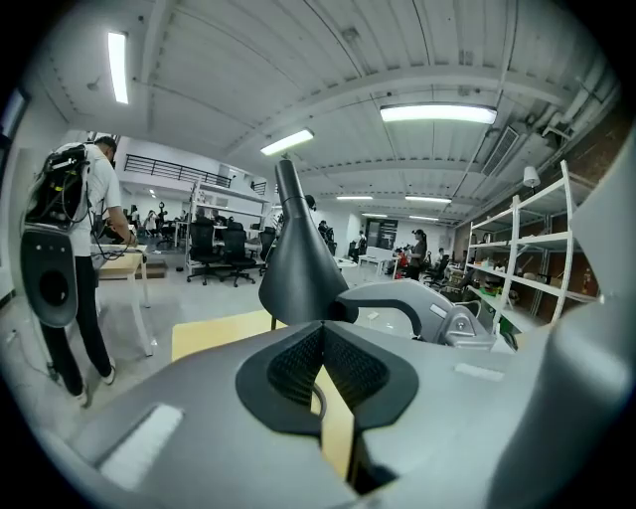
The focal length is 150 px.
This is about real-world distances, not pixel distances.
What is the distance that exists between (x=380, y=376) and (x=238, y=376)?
6.3cm

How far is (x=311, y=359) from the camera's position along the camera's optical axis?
8.8 centimetres

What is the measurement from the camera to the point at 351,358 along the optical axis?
0.073m

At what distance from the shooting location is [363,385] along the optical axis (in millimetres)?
62

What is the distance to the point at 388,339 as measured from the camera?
0.246 feet

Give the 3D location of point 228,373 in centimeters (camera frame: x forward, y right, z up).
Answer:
(5.0, -4.0, -5.4)

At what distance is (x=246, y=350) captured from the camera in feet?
0.224

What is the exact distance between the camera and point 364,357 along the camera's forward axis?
0.212ft

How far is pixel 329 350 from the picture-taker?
92 millimetres

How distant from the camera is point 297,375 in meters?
0.076

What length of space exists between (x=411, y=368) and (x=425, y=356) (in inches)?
0.50

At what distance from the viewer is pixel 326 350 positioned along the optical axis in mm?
95

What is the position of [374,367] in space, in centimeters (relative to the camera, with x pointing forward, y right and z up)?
(5.8, 2.7, -5.5)

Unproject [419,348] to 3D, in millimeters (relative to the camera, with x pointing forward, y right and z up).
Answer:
(62, 54, -51)
